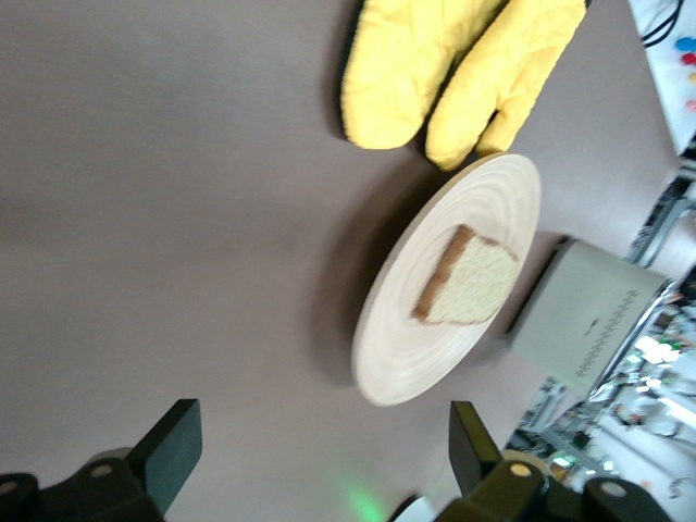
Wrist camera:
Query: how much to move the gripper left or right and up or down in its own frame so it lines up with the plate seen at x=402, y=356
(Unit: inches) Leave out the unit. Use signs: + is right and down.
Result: 2.6, 2.6
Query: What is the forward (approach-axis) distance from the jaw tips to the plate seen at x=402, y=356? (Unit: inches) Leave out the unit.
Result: 11.9
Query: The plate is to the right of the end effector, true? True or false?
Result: True
